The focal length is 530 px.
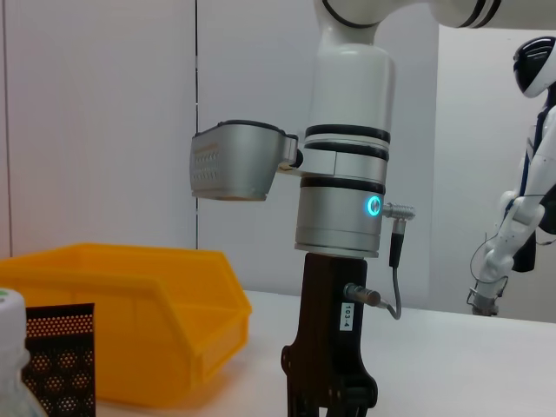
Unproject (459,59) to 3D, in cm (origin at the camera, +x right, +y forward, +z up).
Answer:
(78.0, 223.0, 63.3)

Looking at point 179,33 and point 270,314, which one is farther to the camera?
point 179,33

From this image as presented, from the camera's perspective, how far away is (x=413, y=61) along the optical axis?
83.0 cm

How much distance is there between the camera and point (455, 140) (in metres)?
2.251

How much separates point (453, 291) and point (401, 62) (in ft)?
5.524

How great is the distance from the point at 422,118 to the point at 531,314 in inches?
71.62

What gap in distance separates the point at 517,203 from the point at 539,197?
7.0 centimetres

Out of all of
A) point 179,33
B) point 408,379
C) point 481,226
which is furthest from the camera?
point 481,226

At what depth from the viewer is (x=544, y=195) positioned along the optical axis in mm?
1830

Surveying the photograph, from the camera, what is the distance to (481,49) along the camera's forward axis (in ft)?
7.229

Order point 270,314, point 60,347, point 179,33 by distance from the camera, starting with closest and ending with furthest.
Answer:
point 60,347, point 270,314, point 179,33

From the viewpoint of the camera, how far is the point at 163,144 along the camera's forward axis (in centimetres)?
84.5

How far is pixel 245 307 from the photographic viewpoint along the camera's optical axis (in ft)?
1.824

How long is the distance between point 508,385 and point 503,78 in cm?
193.8

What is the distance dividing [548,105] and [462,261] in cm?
71.3

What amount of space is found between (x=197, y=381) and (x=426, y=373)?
0.825 ft

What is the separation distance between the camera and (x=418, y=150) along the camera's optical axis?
835mm

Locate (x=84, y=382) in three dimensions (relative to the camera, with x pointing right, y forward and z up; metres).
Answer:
(-0.119, 0.339, -0.109)

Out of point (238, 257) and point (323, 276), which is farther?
point (238, 257)

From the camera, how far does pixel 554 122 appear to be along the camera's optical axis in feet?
5.996

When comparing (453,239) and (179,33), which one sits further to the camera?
(453,239)

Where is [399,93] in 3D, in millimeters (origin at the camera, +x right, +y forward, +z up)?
(200, 838, 185)

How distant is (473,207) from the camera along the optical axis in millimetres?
2251
